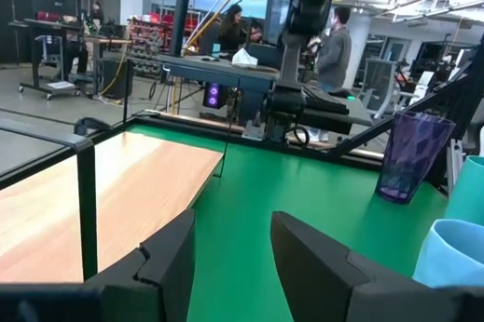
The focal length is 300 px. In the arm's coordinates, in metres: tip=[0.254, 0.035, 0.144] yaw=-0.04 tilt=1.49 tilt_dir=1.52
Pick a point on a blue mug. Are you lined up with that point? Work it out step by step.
Blue mug: pixel (461, 256)
Spot straight below the gripper: below the picture
Error right in the picture ≈ 0.206 m
Error up in the picture ≈ 0.101 m
Picture right, in the arm's axes = (cos(yaw), sin(yaw)) = (cos(-0.04), sin(-0.04)) = (0.999, -0.040)
Picture up, in the arm's axes = (-sin(yaw), cos(yaw)) = (0.040, 0.999)
Move = error right × picture right + error up × picture up = 0.206 × (0.999, -0.040) + 0.101 × (0.040, 0.999) = (0.210, 0.093) m
New position = tip + move = (0.254, 0.035) + (0.210, 0.093) = (0.464, 0.128) m
Distance to move = √(0.210² + 0.093²) = 0.230 m
Lined up (within 0.02 m)? 0.230 ≥ 0.02, so no
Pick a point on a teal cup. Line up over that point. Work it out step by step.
Teal cup: pixel (476, 205)
Spot straight below the gripper: below the picture
Error right in the picture ≈ 0.335 m
Error up in the picture ≈ 0.230 m
Picture right, in the arm's axes = (cos(yaw), sin(yaw)) = (cos(-0.04), sin(-0.04)) = (0.999, -0.040)
Picture up, in the arm's axes = (-sin(yaw), cos(yaw)) = (0.040, 0.999)
Move = error right × picture right + error up × picture up = 0.335 × (0.999, -0.040) + 0.230 × (0.040, 0.999) = (0.344, 0.216) m
New position = tip + move = (0.254, 0.035) + (0.344, 0.216) = (0.598, 0.251) m
Distance to move = √(0.344² + 0.216²) = 0.406 m
Lined up before moving (within 0.02 m)? 0.406 ≥ 0.02, so no
